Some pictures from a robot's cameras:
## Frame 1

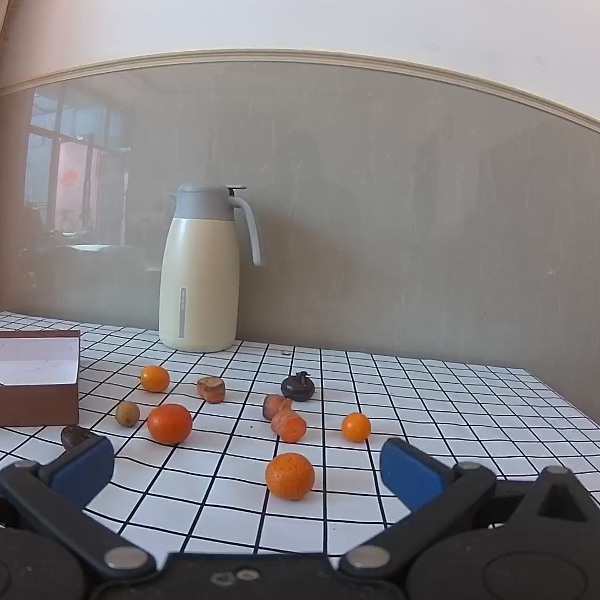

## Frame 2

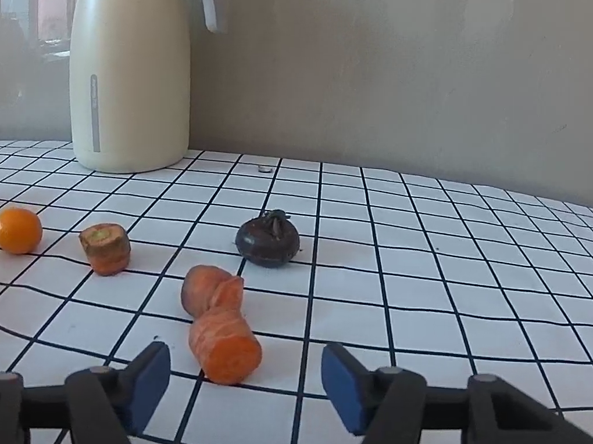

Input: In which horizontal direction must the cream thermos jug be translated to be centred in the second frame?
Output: right
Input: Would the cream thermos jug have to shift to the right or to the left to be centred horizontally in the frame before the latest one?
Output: right
